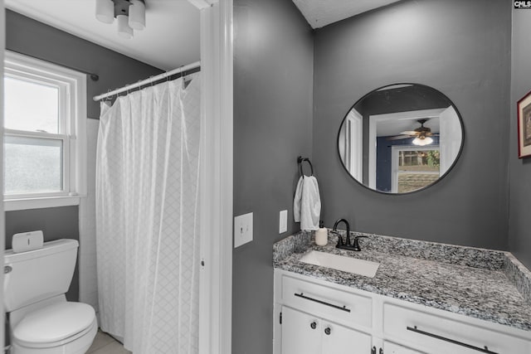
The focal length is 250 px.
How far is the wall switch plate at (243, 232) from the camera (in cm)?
115.9
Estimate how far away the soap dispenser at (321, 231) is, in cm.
169.3
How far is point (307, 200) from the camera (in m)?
1.622
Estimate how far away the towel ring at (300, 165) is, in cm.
167.8
